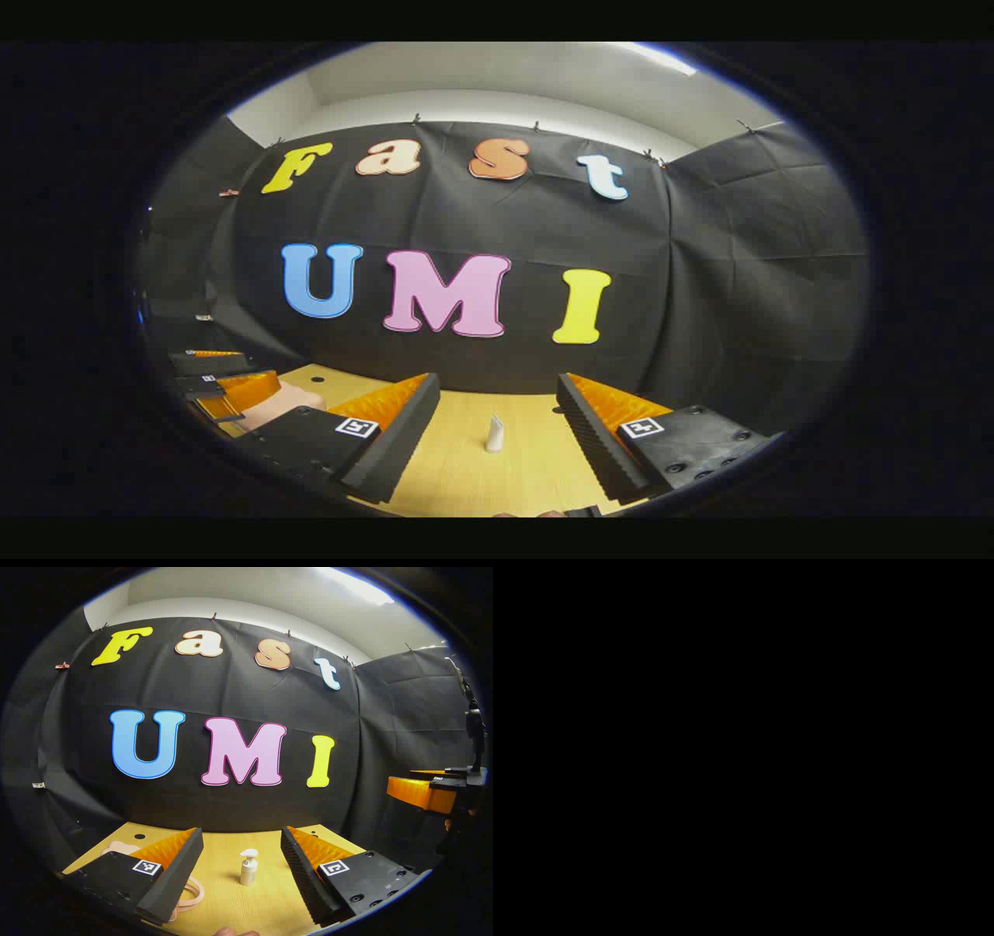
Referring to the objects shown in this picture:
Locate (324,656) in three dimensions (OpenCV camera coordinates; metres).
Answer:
(0.508, -0.714, 0.829)

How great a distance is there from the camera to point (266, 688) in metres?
0.725

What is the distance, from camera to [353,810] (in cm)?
82.4

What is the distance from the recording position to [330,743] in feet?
2.661

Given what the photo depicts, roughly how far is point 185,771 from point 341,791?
84.1cm

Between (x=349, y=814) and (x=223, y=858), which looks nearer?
(x=223, y=858)

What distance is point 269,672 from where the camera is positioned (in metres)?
0.730

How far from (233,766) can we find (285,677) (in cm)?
56.3

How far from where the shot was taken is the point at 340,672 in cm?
85.2

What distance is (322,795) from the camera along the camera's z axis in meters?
0.804

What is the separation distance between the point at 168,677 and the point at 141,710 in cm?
20.6

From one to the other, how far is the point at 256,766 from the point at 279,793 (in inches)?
7.62

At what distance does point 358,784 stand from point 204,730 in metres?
0.946

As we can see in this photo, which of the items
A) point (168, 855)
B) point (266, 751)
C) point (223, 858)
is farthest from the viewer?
point (266, 751)

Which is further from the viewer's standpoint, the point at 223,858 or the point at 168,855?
the point at 223,858

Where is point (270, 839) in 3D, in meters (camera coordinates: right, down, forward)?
(0.115, 0.483, 0.696)

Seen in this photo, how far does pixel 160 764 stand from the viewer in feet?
2.028

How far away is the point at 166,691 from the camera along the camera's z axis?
2.033 ft

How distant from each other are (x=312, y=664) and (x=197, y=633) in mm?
686

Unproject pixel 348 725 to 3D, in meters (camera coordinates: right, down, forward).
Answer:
(0.609, -0.179, 0.846)

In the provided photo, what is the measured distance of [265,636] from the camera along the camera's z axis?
731 mm

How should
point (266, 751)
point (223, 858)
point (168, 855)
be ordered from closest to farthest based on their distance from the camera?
point (168, 855) → point (223, 858) → point (266, 751)
